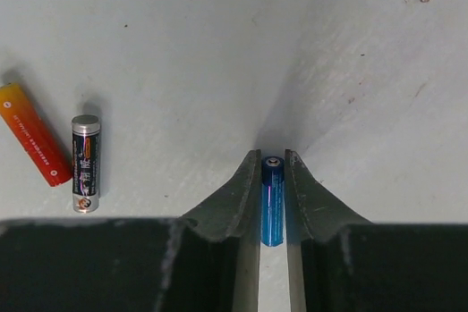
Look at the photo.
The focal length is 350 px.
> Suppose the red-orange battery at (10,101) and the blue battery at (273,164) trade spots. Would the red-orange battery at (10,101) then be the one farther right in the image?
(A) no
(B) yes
(B)
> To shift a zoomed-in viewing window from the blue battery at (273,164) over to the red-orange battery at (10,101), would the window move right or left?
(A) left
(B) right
(A)
